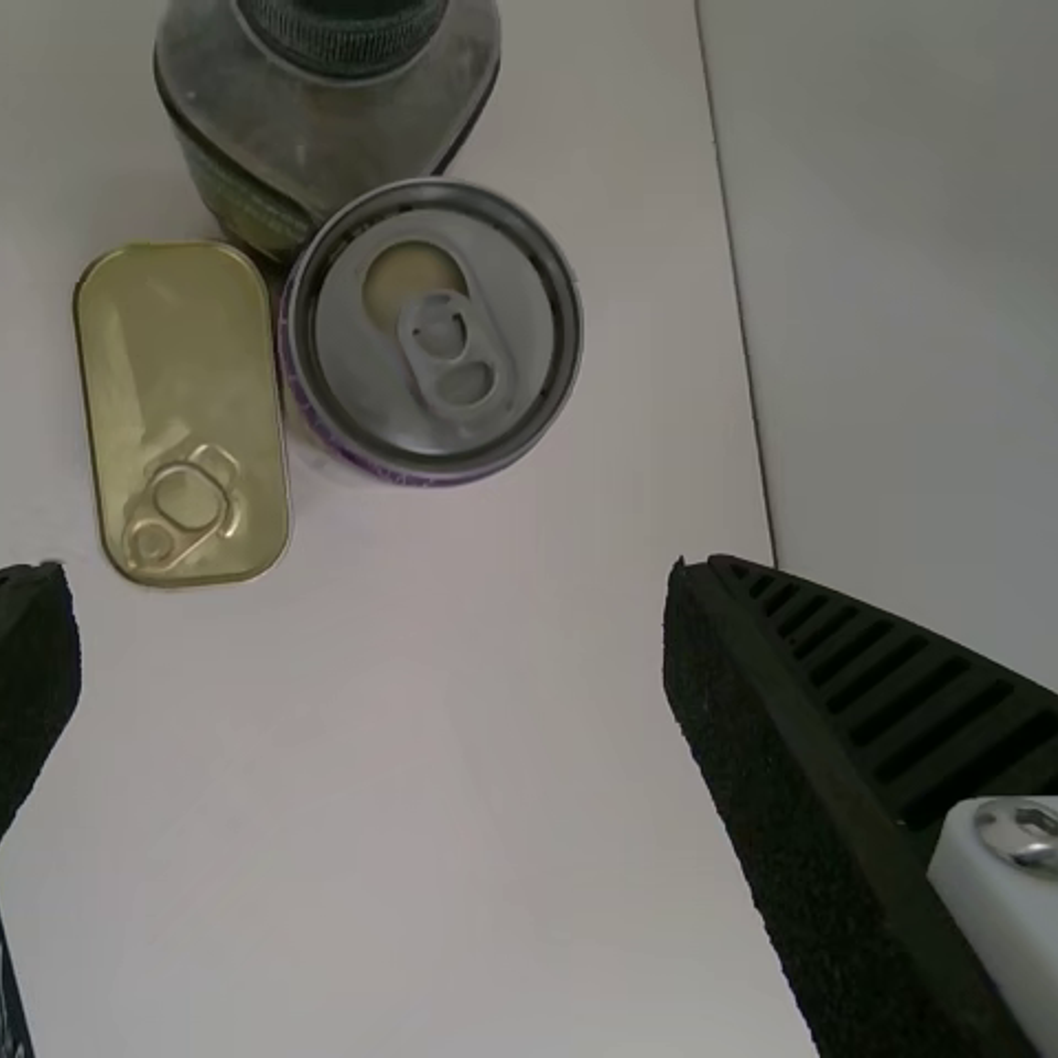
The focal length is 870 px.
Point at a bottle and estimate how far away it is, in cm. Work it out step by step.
Location: (333, 131)
Endpoints: (177, 131), (468, 131)
Size in pixels = 468 - 177 = 291 px
True size: about 6.3 cm
Depth = focal length * true size / size in pixels = 870 * 6.3 / 291 = 18.8 cm
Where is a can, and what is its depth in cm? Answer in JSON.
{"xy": [433, 331], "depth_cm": 15.9}
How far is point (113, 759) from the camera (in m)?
0.299
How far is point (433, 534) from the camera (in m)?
0.313
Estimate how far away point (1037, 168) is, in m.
0.204
